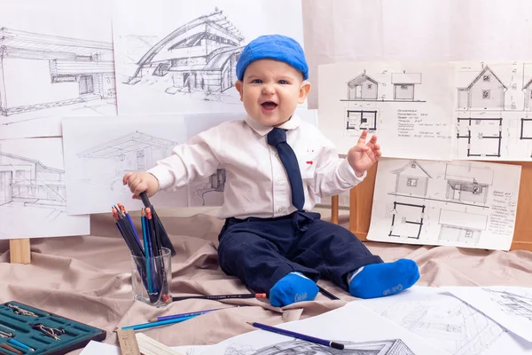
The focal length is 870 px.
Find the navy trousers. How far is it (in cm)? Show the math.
Location: (289, 250)
Edge pixels: (218, 248), (381, 259)
Size in the image = sqrt((381 - 218)**2 + (259 - 248)**2) = 163 px
True size ~ 33.8 cm
Distance from the camera = focal length * true size / size in the image = 870 * 33.8 / 163 = 180.4 cm
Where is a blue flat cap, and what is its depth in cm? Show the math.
Location: (273, 52)
Edge pixels: (240, 53), (304, 53)
Size in the image = 304 - 240 = 64 px
True size ~ 13.4 cm
Distance from the camera = focal length * true size / size in the image = 870 * 13.4 / 64 = 182.2 cm
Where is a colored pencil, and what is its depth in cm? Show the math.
Location: (298, 335)
Edge pixels: (246, 322), (343, 347)
Size in the image = sqrt((343 - 246)**2 + (347 - 322)**2) = 100 px
True size ~ 16.4 cm
Distance from the camera = focal length * true size / size in the image = 870 * 16.4 / 100 = 142.7 cm
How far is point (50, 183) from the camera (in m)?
1.93
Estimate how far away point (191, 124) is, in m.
1.99
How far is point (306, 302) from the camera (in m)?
1.61
